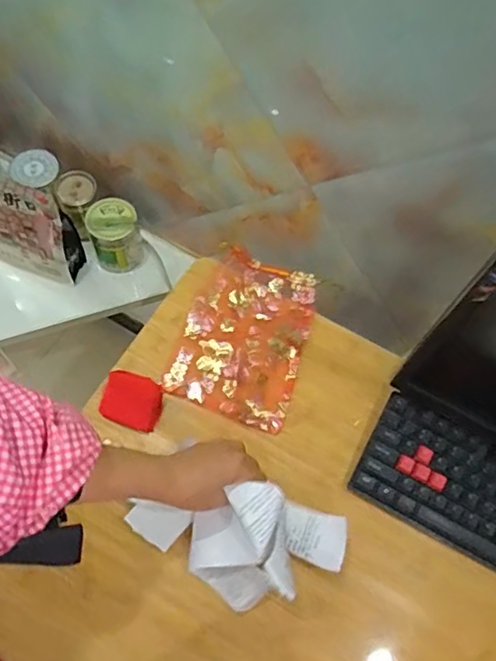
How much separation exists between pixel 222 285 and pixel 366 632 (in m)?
0.43

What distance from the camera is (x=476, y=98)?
53.6cm

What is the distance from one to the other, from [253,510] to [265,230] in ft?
1.50

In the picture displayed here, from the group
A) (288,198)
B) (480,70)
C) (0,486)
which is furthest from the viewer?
(288,198)

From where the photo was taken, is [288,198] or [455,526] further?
[288,198]

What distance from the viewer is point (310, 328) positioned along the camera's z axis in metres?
0.72

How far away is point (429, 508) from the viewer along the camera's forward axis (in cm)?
60.6

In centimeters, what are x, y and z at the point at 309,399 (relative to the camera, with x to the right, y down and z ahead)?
(7.5, 8.4, 68.3)

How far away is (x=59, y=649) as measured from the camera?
544 mm

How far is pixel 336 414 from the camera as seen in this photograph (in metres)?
0.68

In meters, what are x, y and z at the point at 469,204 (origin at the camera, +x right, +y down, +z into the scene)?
(0.244, -0.139, 0.623)

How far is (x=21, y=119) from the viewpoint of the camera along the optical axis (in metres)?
1.05

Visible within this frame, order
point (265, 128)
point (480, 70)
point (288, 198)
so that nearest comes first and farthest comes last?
point (480, 70) → point (265, 128) → point (288, 198)

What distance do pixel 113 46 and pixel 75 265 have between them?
0.35 meters

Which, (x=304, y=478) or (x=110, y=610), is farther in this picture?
(x=304, y=478)

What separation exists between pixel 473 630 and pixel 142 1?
77.5 cm

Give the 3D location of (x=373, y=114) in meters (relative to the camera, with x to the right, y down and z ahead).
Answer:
(0.133, -0.229, 0.605)

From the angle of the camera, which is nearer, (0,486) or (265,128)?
(0,486)

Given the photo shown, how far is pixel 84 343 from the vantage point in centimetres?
145.6

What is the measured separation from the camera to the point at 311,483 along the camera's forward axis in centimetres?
63.8

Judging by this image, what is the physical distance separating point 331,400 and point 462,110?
34.5 centimetres

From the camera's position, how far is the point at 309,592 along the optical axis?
587 millimetres

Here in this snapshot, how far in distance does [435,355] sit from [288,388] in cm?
17.4
